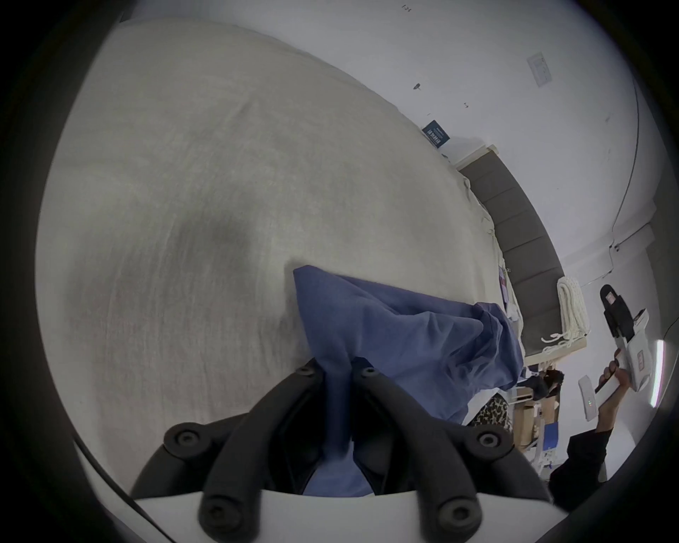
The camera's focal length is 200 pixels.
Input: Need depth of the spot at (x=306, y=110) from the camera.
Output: ~8 inches
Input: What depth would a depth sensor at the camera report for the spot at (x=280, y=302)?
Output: ~5 inches
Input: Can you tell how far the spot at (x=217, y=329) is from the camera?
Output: ~4 inches
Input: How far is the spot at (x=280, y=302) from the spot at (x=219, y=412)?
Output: ~3 inches
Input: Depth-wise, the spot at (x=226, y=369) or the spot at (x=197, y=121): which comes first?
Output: the spot at (x=226, y=369)
